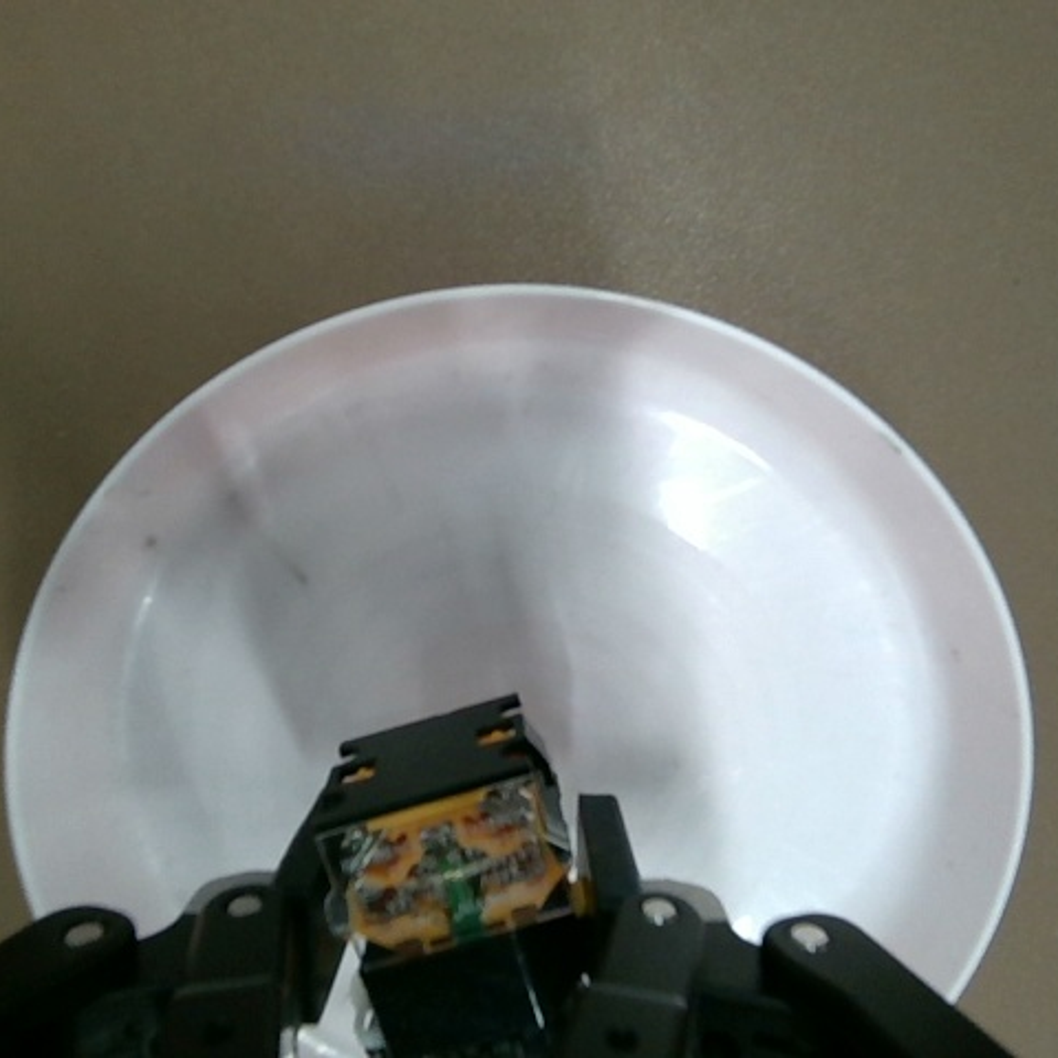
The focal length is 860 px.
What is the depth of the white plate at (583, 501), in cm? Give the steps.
Actual size ≈ 17.6 cm
Edges: (43, 585), (1021, 662)
Size in the image = √((1021 − 43)² + (662 − 585)²) = 981 px
Depth = focal length × actual size / size in the image = 860 × 17.6 / 981 = 15.4 cm
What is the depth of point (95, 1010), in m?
0.10
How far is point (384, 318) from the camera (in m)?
0.14
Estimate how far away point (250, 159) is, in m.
0.15
